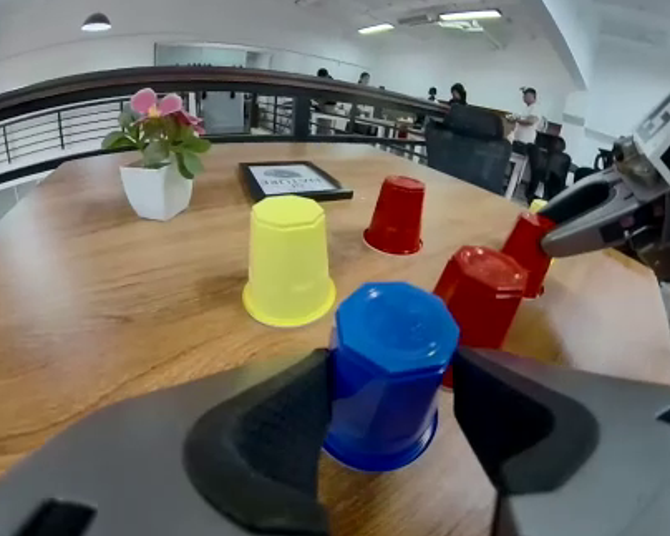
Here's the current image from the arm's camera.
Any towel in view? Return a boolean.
False
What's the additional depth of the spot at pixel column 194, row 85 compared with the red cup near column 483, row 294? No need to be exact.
51 cm.
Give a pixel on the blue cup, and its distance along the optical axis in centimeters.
column 392, row 365, 8 cm
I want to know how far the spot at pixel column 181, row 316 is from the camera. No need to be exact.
18 cm.
